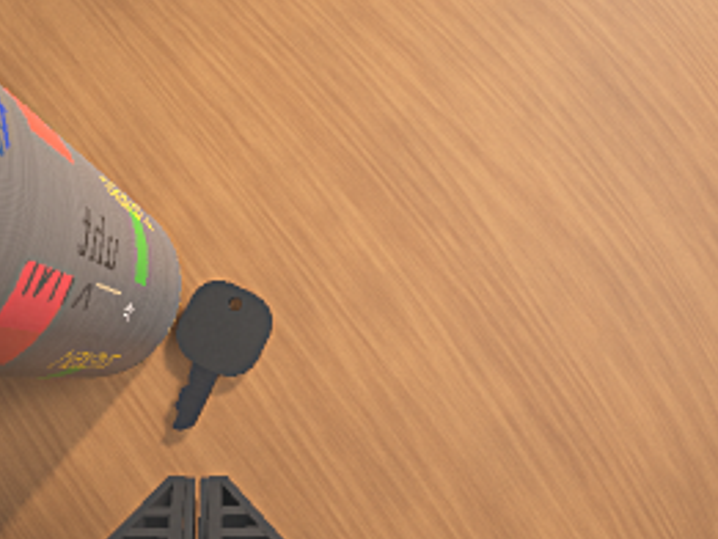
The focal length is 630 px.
Query: Checking: how far is pixel <650, 512> from the key at <218, 342> (centimeters)? Answer in JSON.
Result: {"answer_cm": 14.3}
Query: Is pixel <672, 12> nearer the camera than pixel <570, 488> is? Answer in JSON.
Result: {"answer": false}
Query: Say the depth of the key at <218, 342>. (Unit: centimeters) Answer in JSON.
Result: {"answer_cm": 17.1}
